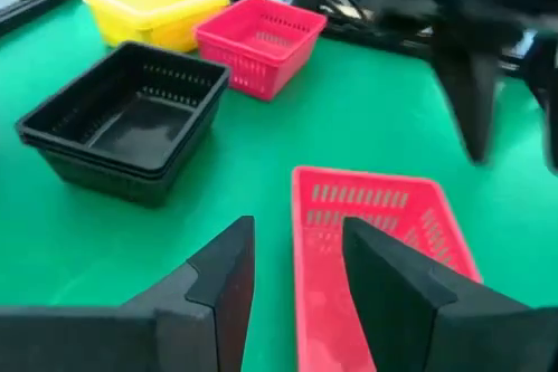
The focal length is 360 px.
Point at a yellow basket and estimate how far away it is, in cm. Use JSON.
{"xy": [138, 15], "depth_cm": 39.8}
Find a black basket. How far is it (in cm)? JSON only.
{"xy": [115, 131], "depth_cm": 34.9}
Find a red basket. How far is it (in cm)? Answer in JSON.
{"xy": [400, 203], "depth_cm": 26.6}
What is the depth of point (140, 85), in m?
0.384
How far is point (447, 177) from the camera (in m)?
0.371
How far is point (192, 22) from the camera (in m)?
0.454
